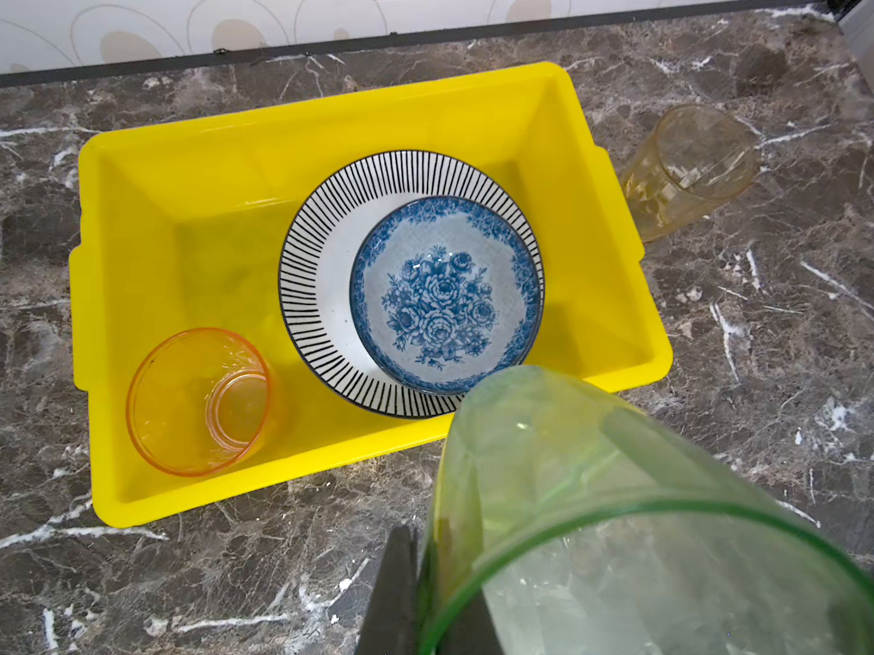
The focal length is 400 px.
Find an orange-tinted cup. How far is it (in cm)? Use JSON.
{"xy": [200, 402], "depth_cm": 31.8}
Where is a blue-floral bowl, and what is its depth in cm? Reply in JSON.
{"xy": [437, 292], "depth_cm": 28.6}
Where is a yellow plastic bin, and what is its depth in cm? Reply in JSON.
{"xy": [230, 170], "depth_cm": 31.8}
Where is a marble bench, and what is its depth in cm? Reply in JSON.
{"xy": [779, 402], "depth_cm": 36.3}
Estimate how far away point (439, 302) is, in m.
0.29
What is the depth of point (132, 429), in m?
0.23
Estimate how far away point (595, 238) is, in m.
0.30
